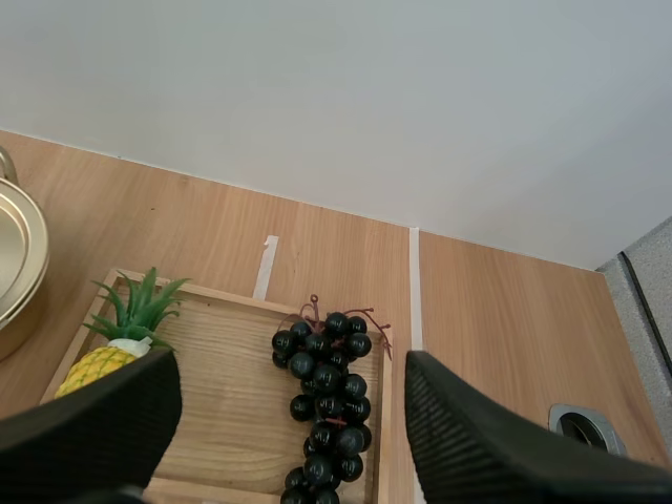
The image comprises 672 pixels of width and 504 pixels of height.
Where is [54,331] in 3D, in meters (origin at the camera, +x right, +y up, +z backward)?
(-0.240, -0.063, -0.340)

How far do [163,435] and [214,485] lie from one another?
0.235 meters

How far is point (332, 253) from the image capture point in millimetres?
455

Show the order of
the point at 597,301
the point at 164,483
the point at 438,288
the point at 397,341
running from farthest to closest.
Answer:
the point at 597,301, the point at 438,288, the point at 397,341, the point at 164,483

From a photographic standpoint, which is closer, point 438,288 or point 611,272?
point 438,288

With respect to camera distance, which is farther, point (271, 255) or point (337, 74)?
point (271, 255)

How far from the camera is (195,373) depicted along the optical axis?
1.115 ft

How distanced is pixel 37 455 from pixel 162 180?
1.425ft

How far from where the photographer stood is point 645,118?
36.3cm

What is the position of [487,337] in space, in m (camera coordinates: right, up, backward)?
(0.163, -0.089, -0.443)

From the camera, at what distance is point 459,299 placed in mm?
463

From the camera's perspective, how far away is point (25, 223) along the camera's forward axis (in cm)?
30.3

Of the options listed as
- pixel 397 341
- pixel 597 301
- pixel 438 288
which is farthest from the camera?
pixel 597 301

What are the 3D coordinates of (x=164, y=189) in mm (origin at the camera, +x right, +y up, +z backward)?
(-193, 74, -448)

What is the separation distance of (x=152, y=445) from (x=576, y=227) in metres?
0.511

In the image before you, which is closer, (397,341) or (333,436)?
(333,436)

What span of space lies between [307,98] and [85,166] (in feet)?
0.850

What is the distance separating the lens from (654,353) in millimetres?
453

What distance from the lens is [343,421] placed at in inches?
11.97

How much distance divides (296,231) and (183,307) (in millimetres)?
150

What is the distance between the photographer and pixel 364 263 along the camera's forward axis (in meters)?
0.459

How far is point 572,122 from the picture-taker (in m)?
0.373

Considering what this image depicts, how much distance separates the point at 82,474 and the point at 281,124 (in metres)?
0.372
